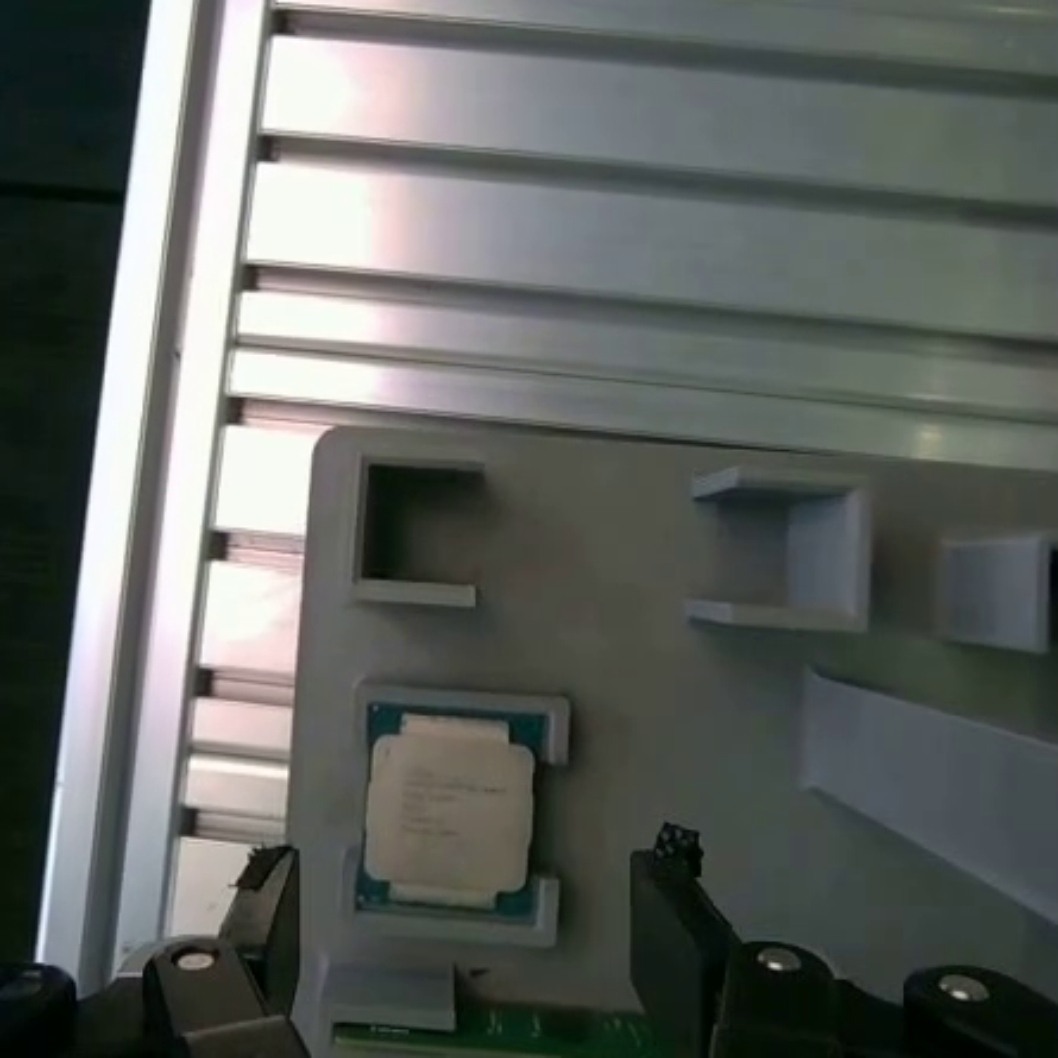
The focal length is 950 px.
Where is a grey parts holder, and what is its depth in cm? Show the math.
Position in the image: (807, 517)
Edge pixels: (776, 629), (785, 470)
Span in the image = √((785 − 776)² + (629 − 470)²) = 159 px
Physical span ≈ 3.8 cm
Distance = focal length × physical span ÷ span in the image = 950 × 3.8 ÷ 159 = 22.7 cm
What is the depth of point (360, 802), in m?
0.258
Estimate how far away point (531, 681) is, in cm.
26.3
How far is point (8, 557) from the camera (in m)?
1.118
